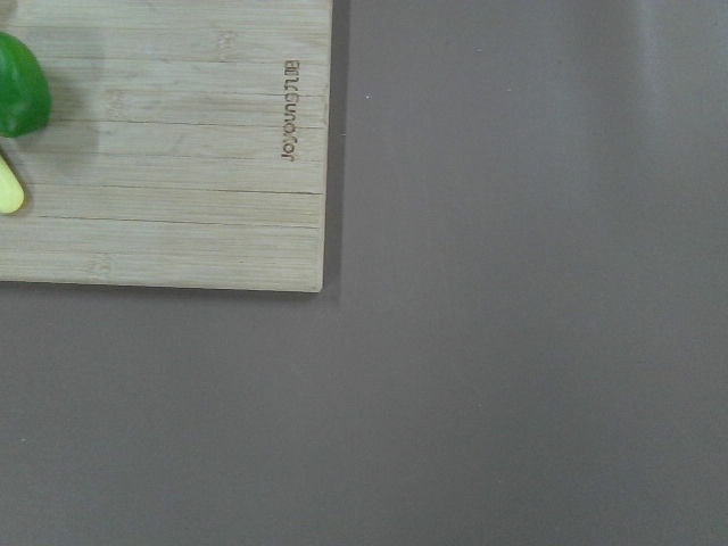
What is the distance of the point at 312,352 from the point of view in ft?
1.157

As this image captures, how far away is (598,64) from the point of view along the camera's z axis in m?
0.371

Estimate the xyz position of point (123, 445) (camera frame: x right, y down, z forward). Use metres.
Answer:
(-0.159, 0.112, 0.348)

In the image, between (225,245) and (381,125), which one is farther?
(381,125)

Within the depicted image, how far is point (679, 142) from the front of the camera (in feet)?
1.196

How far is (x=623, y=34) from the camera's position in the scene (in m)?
0.372

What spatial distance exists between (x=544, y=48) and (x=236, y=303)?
279 mm

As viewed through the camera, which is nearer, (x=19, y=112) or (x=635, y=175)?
(x=19, y=112)

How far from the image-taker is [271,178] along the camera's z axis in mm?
349

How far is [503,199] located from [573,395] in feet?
0.455

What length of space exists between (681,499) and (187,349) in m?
0.339

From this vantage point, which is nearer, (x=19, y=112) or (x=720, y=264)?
(x=19, y=112)

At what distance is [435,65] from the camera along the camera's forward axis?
0.372 metres

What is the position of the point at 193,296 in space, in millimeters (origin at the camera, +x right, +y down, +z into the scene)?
(-115, 14, 357)

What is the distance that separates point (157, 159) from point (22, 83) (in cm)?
8.7

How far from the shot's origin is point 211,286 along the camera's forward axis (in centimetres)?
34.5

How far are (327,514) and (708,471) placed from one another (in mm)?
250

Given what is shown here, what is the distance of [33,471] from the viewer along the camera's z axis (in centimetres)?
34.7

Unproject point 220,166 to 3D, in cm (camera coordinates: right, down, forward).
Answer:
(-9.5, -7.2, 35.0)

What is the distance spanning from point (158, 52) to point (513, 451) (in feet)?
1.171

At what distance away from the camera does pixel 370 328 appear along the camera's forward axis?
0.354 metres
